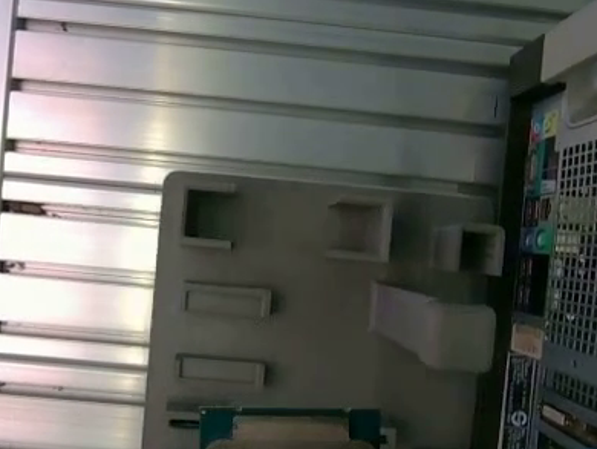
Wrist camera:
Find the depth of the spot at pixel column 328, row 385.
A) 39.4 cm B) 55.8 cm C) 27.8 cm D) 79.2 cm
A
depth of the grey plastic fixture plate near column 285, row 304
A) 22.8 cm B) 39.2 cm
B
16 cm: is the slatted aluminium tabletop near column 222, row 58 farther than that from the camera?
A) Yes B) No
A
